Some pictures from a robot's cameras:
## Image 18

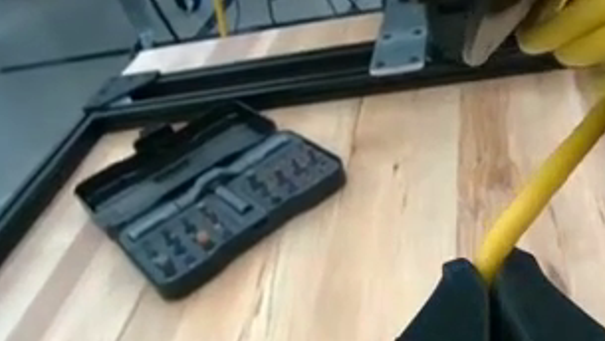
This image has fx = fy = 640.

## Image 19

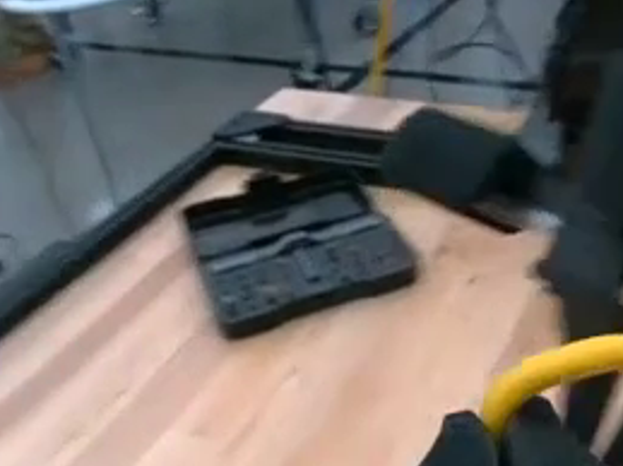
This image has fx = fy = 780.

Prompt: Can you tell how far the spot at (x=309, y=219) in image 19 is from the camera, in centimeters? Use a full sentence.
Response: Measured from the camera, the spot at (x=309, y=219) in image 19 is 67.4 cm away.

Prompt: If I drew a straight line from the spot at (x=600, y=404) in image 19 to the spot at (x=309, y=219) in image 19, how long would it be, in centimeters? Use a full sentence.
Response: The spot at (x=309, y=219) in image 19 lies at a distance from the spot at (x=600, y=404) in image 19 of about 47.0 cm.

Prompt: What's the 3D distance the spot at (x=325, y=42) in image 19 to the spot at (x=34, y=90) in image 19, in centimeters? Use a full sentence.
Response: A string stretched from the spot at (x=325, y=42) in image 19 to the spot at (x=34, y=90) in image 19 would measure 123.4 cm.

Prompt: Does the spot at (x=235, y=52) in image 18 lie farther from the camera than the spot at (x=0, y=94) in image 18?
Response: Nope

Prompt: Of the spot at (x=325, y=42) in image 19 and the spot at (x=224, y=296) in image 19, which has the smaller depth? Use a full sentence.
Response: Between the spot at (x=325, y=42) in image 19 and the spot at (x=224, y=296) in image 19, the one more in the foreground is the spot at (x=224, y=296) in image 19.

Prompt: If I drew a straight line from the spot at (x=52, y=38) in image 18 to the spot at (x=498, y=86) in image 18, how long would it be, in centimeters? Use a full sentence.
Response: The distance separating the spot at (x=52, y=38) in image 18 and the spot at (x=498, y=86) in image 18 is roughly 348.0 cm.

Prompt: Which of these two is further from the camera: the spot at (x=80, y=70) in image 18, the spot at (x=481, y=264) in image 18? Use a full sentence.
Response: Between the spot at (x=80, y=70) in image 18 and the spot at (x=481, y=264) in image 18, the object deeper in the scene is the spot at (x=80, y=70) in image 18.

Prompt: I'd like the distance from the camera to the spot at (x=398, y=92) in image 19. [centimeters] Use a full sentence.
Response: From the lens, the spot at (x=398, y=92) in image 19 is about 283.3 cm away.

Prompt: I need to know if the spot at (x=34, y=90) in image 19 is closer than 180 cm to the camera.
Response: Nope

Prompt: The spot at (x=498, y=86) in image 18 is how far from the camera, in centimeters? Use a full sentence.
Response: As far as I can tell, the spot at (x=498, y=86) in image 18 is 55.0 cm from the camera.

